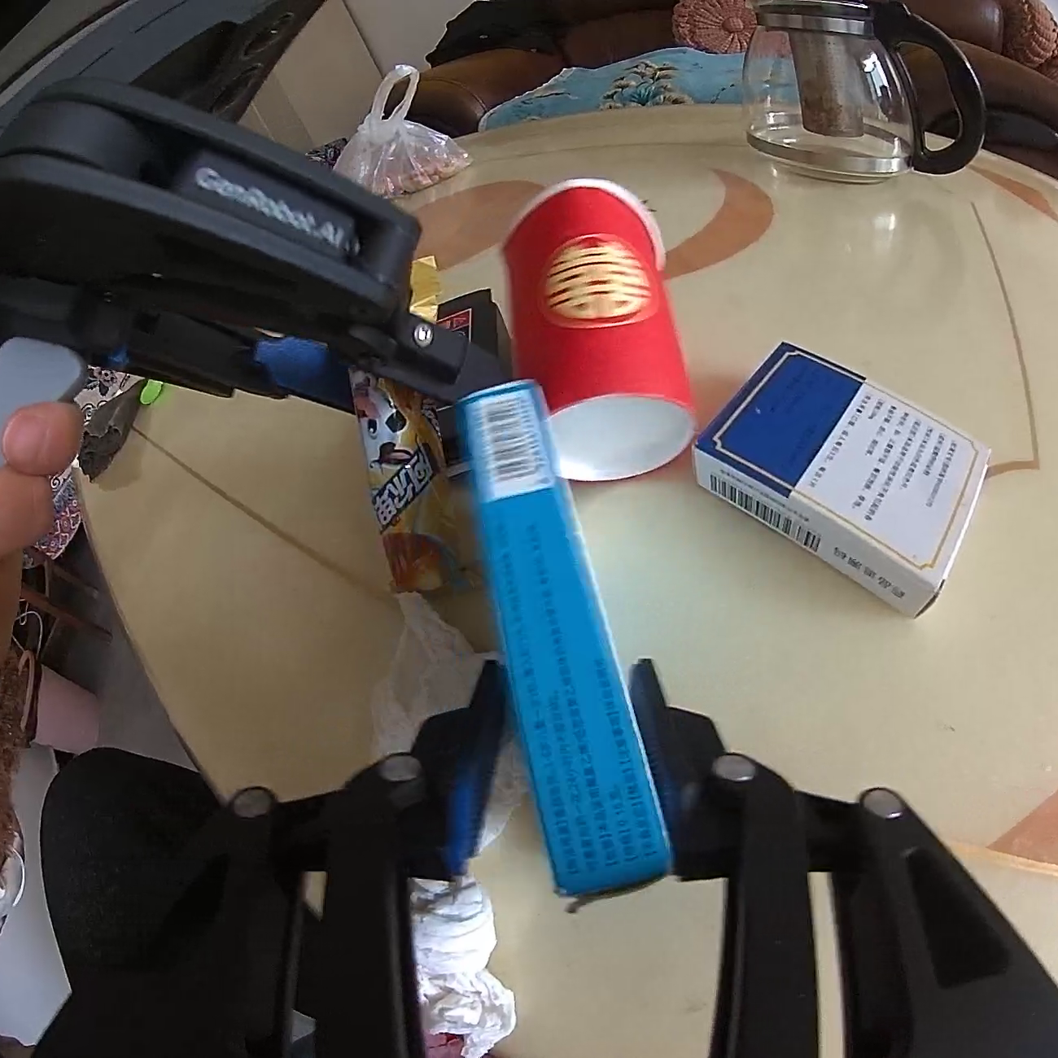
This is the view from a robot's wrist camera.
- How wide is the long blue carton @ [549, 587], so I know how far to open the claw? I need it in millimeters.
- 20 mm
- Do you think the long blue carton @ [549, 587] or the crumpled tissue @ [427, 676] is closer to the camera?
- the long blue carton
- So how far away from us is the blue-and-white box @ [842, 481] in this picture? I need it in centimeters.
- 12.6 cm
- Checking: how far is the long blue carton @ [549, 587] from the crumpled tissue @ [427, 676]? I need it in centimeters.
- 7.2 cm
